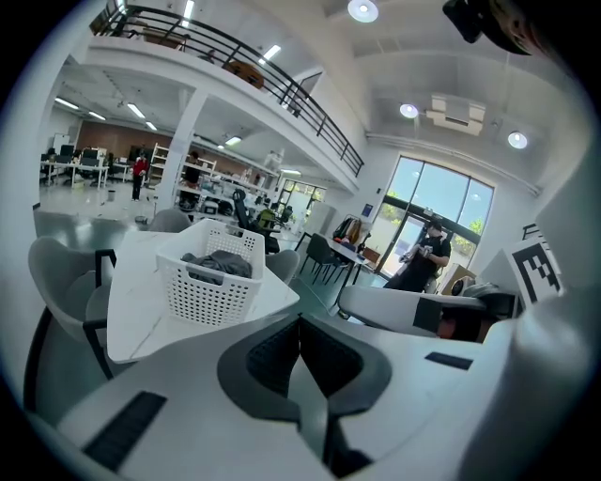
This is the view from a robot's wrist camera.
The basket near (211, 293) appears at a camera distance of 0.30m.
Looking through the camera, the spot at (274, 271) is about 1.19m away.
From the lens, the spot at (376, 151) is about 4.67m away.
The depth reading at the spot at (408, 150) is 3.91m.
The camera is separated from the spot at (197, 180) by 2.41m.
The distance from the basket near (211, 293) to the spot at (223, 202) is 3.06m.
